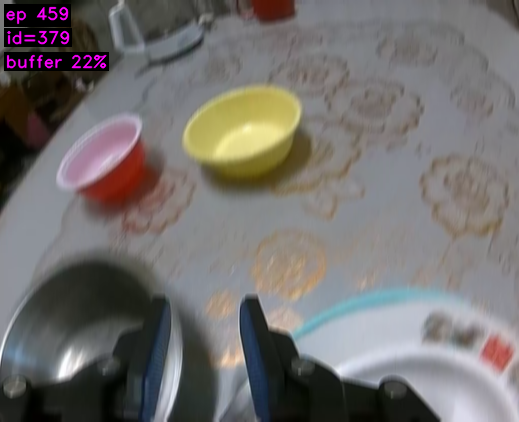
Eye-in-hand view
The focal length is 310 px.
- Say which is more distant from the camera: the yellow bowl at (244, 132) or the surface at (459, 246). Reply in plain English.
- Comparing the surface at (459, 246) and the yellow bowl at (244, 132), the more distant object is the yellow bowl at (244, 132).
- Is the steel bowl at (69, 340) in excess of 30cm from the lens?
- no
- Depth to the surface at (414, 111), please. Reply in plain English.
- The z-distance from the camera to the surface at (414, 111) is 30.0cm.
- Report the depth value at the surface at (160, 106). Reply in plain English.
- The z-distance from the camera to the surface at (160, 106) is 44.4cm.
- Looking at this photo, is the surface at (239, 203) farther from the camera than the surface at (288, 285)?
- yes
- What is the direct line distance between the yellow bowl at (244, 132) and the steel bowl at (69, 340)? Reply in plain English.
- Measured point to point, the yellow bowl at (244, 132) and the steel bowl at (69, 340) are 27.5cm apart.
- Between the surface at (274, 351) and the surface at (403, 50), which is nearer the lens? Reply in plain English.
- Of the surface at (403, 50) and the surface at (274, 351), nearest the camera position is the surface at (274, 351).
